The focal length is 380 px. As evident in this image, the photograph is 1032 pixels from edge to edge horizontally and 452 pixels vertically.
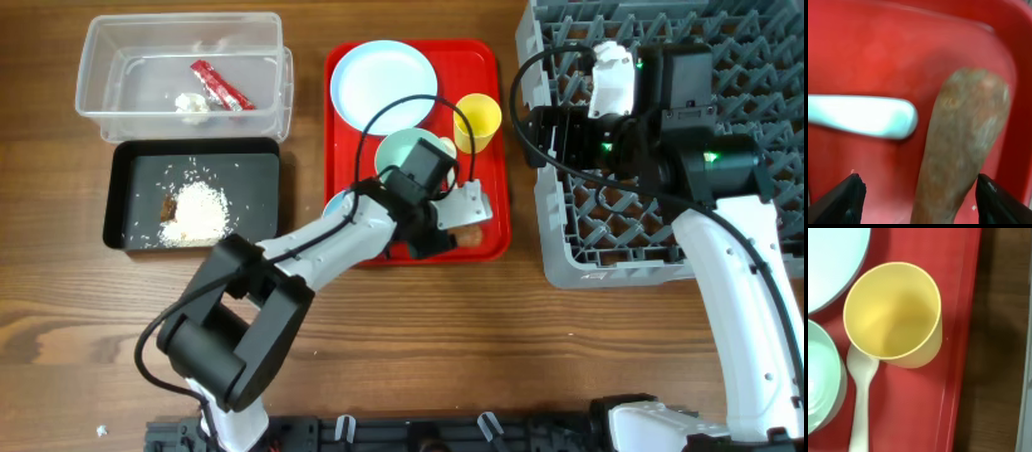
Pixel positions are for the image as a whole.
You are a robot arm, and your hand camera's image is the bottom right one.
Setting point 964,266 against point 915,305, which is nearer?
point 915,305

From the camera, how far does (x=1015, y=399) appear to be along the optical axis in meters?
0.335

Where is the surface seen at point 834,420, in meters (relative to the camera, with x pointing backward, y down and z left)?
(-0.358, 0.079, 0.084)

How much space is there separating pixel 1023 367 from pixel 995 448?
0.244ft

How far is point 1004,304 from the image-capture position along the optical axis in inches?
14.21

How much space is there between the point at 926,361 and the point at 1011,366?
7.4 cm

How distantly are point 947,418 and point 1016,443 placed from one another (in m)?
0.059

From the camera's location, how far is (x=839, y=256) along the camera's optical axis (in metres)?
0.409

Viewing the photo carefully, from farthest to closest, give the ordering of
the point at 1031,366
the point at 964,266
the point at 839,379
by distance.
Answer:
the point at 964,266
the point at 839,379
the point at 1031,366

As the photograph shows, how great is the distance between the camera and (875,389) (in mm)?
360

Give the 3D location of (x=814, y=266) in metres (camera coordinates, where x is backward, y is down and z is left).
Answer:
(-0.413, -0.082, 0.117)

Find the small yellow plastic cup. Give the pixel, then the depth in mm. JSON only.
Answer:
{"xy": [893, 313], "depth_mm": 347}

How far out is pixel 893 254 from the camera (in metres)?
0.399

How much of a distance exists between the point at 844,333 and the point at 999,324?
15.1 centimetres

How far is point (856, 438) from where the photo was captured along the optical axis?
1.131ft

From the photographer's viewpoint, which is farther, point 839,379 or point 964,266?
point 964,266

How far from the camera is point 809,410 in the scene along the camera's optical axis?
356mm

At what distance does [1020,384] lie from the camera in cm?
33.8
